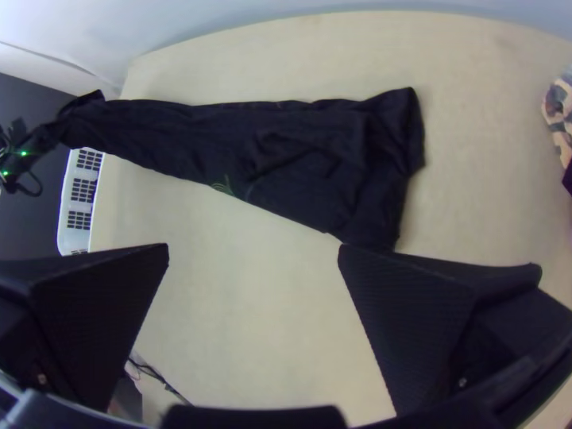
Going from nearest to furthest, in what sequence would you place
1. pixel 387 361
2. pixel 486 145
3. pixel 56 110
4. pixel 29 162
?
pixel 387 361 → pixel 486 145 → pixel 29 162 → pixel 56 110

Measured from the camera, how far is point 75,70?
749 millimetres

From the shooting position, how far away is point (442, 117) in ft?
0.892

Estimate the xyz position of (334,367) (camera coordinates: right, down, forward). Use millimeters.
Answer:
(69, 207, 323)

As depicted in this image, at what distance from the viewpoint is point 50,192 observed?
115.6 cm

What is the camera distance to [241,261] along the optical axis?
400 mm

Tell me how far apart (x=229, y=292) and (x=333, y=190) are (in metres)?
0.227

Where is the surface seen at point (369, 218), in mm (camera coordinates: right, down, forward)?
(91, 6, 289)

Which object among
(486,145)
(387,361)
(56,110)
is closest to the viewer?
(387,361)

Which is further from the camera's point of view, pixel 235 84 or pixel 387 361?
pixel 235 84

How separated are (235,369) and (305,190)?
0.312 meters

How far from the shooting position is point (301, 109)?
13.82 inches

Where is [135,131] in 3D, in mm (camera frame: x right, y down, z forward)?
(-282, -152, 441)

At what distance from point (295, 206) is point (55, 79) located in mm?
1434

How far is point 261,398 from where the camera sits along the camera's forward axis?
1.216ft

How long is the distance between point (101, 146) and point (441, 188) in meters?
0.576

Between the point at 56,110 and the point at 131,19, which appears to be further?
the point at 56,110

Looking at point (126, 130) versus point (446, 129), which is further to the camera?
point (126, 130)

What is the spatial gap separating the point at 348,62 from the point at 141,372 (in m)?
0.777

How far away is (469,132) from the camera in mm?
255

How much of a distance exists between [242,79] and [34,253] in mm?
1654

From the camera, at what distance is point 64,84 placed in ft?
3.125

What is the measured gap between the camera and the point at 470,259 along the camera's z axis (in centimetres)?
25.4
